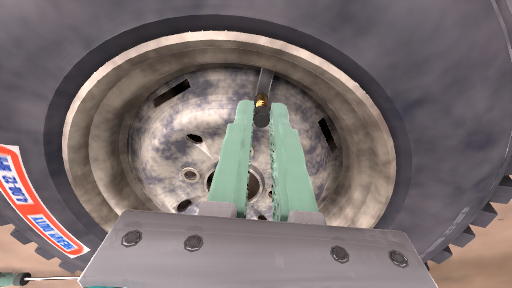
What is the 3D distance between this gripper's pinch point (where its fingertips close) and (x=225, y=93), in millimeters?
56

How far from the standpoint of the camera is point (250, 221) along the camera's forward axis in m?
0.06

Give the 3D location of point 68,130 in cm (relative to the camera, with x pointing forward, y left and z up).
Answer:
(19.3, 16.1, 1.2)

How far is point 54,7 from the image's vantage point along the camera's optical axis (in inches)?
5.10

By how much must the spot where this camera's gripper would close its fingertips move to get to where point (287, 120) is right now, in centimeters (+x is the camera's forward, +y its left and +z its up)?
(-2.5, -1.6, -0.9)

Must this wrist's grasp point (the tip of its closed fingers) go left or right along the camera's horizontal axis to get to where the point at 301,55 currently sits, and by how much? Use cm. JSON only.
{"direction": "right", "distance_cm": 2.7}

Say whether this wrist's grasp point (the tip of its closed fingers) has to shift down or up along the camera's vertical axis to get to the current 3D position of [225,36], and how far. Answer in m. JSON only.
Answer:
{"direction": "up", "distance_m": 0.048}

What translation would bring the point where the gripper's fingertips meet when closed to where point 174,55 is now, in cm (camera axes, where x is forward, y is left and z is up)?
(0.7, 6.7, 4.5)

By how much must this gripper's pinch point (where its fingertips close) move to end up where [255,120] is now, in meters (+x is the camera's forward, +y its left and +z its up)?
(-0.009, 0.005, -0.007)

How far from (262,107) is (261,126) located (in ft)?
0.05

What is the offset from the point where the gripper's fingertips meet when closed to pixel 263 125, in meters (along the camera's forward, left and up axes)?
(-0.006, -0.001, -0.011)

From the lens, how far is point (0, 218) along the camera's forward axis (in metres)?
0.25

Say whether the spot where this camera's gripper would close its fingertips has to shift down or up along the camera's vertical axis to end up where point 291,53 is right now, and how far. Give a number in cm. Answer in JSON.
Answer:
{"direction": "up", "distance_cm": 3.8}

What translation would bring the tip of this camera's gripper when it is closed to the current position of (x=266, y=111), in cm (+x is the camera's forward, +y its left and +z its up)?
(-0.7, -0.3, -0.1)

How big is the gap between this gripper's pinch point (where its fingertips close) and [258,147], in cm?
7.3

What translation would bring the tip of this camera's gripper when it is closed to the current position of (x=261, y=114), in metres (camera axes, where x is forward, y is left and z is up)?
(-0.011, 0.000, -0.003)

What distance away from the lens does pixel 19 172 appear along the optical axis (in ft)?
0.67

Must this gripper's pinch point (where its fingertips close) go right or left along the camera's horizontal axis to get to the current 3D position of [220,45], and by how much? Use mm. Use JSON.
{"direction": "left", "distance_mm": 29}
